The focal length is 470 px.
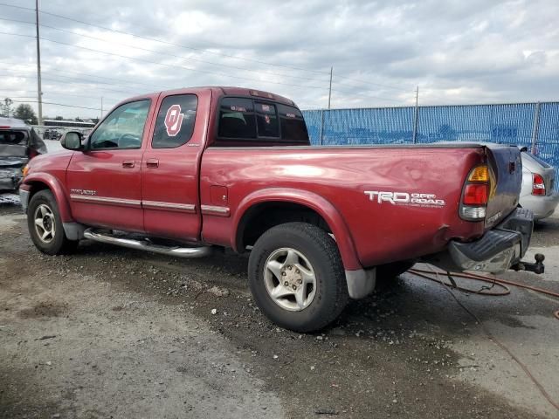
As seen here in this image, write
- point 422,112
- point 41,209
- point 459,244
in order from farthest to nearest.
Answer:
point 422,112 > point 41,209 > point 459,244

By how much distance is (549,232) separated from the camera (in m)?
7.77

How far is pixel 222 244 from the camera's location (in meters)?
4.06

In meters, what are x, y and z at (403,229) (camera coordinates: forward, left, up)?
(3.01, -0.80, -0.13)

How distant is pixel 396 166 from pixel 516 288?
9.01ft

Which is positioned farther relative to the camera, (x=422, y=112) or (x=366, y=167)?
(x=422, y=112)

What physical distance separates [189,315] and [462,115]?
11.2 m

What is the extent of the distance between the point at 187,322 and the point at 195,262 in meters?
1.73

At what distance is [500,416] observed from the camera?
2594 millimetres

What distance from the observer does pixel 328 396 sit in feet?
9.10

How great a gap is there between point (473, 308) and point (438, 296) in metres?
0.40

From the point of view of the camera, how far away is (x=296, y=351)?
11.0 feet

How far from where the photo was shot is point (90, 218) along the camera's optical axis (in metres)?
5.11

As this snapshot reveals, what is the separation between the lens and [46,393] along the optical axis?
273cm

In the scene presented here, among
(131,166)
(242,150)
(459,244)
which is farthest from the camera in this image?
(131,166)

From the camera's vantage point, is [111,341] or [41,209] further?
[41,209]

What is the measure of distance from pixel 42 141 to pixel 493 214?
9805mm

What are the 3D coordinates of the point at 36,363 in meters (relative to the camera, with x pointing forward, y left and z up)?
(3.09, 1.61, -1.02)

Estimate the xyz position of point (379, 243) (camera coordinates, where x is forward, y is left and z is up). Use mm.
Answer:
(3141, -673, -232)

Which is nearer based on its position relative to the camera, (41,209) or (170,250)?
(170,250)

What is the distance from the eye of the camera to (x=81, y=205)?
5172 mm

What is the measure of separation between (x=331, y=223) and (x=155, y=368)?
4.98 ft

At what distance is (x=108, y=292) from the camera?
4.48 meters
